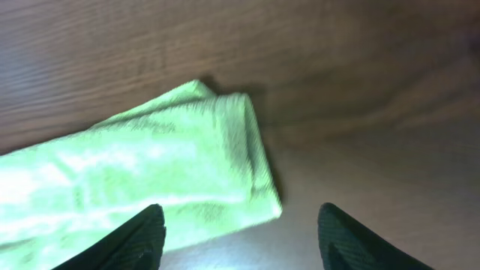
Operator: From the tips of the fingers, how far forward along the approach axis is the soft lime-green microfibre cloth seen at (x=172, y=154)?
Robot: Around 3.1in.
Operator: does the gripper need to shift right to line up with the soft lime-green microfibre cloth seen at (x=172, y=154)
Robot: No.
